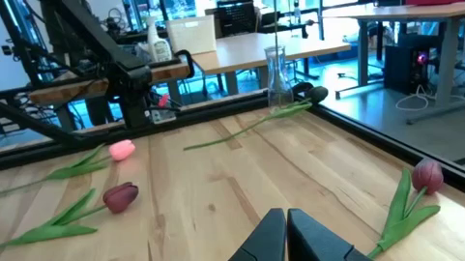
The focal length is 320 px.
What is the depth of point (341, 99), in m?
3.599
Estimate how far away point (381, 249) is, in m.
0.302
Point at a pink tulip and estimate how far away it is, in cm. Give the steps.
Location: (122, 149)
Edges: (111, 155), (133, 144)
Span in pixels = sqrt((133 - 111)**2 + (155 - 144)**2) = 25 px
Physical span ~ 4.5 cm
Distance from the camera = focal length * physical span / span in pixels = 320 * 4.5 / 25 = 57.6 cm
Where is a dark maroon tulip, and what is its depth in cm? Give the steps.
Location: (120, 196)
Edges: (108, 207), (132, 183)
Span in pixels = sqrt((132 - 108)**2 + (207 - 183)**2) = 34 px
Physical span ~ 4.4 cm
Distance from the camera = focal length * physical span / span in pixels = 320 * 4.4 / 34 = 41.4 cm
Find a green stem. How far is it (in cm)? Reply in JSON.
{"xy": [10, 189], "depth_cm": 54.5}
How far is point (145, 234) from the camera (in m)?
0.379
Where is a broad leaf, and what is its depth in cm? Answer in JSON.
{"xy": [46, 232], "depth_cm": 40.0}
